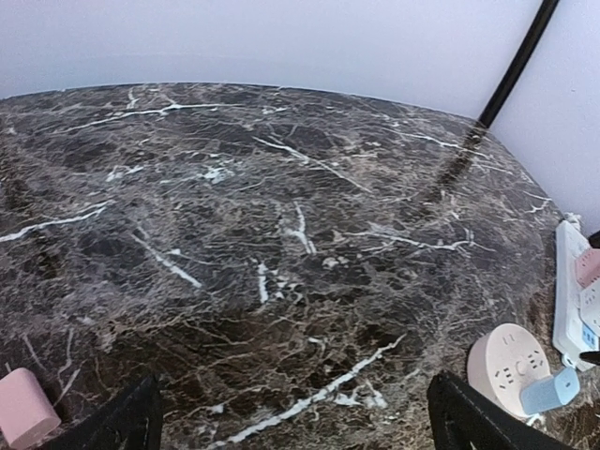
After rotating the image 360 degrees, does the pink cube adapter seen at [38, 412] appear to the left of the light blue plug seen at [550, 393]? yes
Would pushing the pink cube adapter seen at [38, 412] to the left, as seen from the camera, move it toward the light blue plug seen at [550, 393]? no
